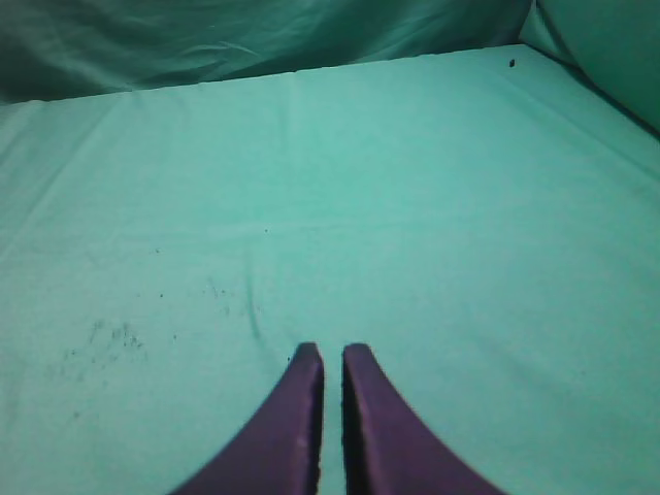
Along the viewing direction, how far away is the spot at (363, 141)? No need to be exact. 50 cm
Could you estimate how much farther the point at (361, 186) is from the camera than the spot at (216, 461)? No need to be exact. 37 cm
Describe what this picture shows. Two dark gripper fingers reach in from the bottom edge over an empty, green, cloth-like surface with some dark specks and smudges on it.
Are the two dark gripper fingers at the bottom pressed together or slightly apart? The two fingers are slightly apart, with a narrow gap between them.
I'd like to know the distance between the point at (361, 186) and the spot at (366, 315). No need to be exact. 15 cm
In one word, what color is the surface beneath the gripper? Green
